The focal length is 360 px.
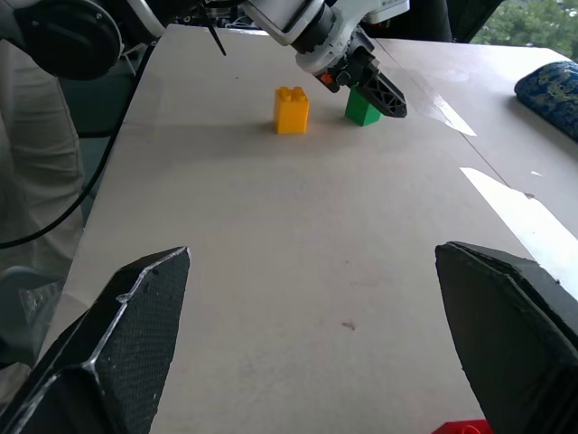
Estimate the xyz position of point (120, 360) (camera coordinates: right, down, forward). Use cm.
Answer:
(-2.9, 2.5, 6.2)

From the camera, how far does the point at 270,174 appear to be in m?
0.320

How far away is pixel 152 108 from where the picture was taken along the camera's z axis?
15.35 inches

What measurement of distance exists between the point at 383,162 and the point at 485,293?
28.8 centimetres

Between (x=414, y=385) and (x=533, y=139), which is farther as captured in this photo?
(x=533, y=139)

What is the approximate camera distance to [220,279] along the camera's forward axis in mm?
236

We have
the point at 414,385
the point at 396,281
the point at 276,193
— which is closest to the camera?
the point at 414,385

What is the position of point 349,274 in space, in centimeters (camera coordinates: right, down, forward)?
(4.4, 3.9, 24.6)

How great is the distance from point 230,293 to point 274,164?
0.144 meters

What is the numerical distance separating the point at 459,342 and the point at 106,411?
78mm

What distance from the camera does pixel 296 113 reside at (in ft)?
1.173

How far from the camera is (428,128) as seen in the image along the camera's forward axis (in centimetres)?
40.7

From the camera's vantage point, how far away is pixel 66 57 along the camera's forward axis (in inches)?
10.21

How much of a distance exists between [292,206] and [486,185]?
0.636 ft

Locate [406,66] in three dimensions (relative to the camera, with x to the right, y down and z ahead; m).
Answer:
(0.190, -0.236, 0.547)

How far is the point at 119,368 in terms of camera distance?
0.201 feet

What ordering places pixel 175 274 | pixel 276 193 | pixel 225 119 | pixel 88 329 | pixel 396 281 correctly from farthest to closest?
pixel 225 119, pixel 276 193, pixel 396 281, pixel 175 274, pixel 88 329

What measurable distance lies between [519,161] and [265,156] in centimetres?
27.2

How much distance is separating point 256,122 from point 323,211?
5.74 inches

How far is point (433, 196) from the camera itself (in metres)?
0.318

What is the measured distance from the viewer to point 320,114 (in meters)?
0.405

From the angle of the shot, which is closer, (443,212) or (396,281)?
(396,281)

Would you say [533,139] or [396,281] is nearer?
[396,281]
